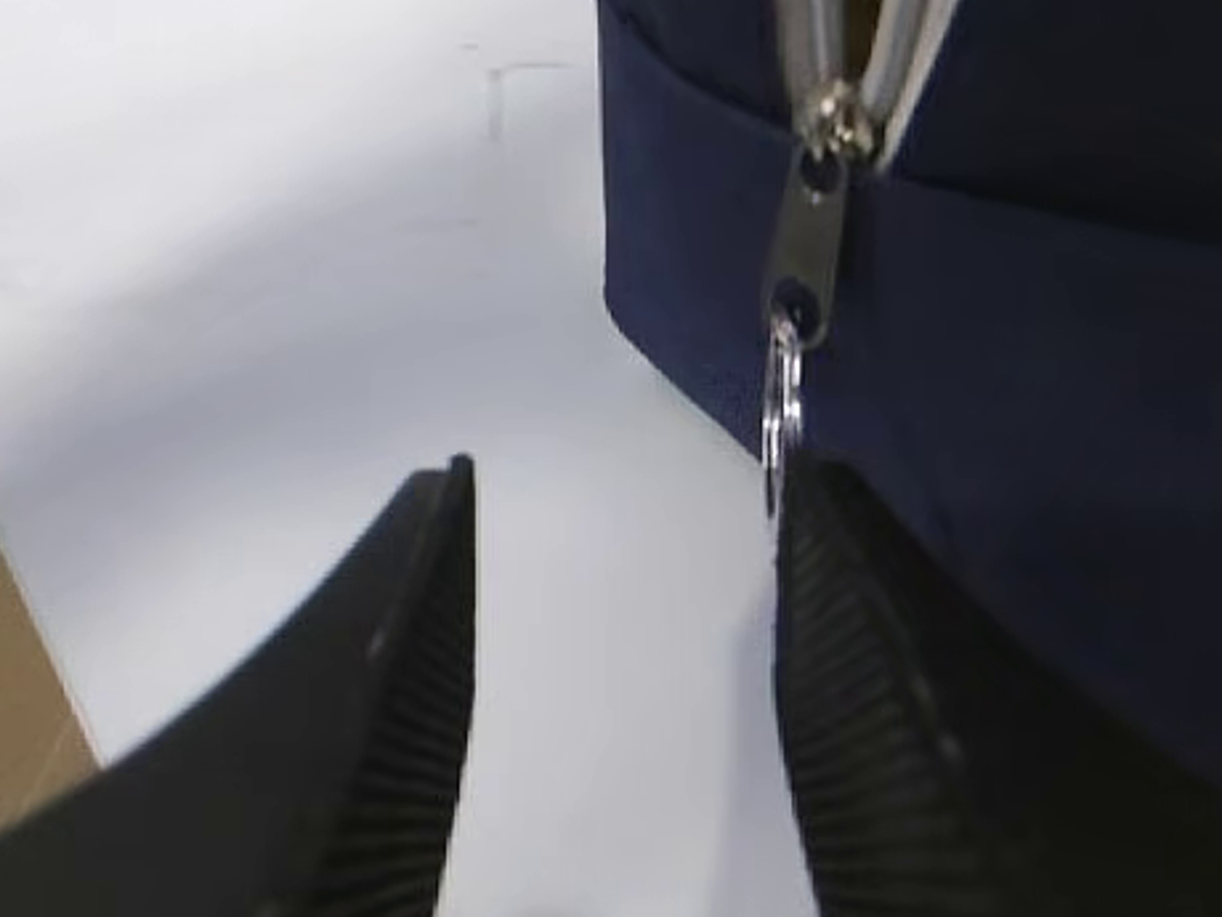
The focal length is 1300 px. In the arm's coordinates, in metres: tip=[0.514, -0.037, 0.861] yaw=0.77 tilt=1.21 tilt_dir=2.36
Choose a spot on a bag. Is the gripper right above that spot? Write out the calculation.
Bag: at (1037, 19)
Going straight down, the gripper lands at: (645, 895)
Offset right in the picture ~ 0.038 m
Offset up in the picture ~ 0.028 m
Picture right, in the arm's axes = (cos(yaw), sin(yaw)) = (cos(0.77), sin(0.77)) = (0.718, 0.696)
Picture up, in the arm's axes = (-sin(yaw), cos(yaw)) = (-0.696, 0.718)
Move = offset right * picture right + offset up * picture up = 0.038 * (0.718, 0.696) + 0.028 * (-0.696, 0.718) = (0.008, 0.047) m
Target = tip + move = (0.514, -0.037) + (0.008, 0.047) = (0.522, 0.010) m
Distance to move = sqrt(0.008**2 + 0.047**2) = 0.048 m
Lined up (within 0.02 m)? 0.048 >= 0.02, so no
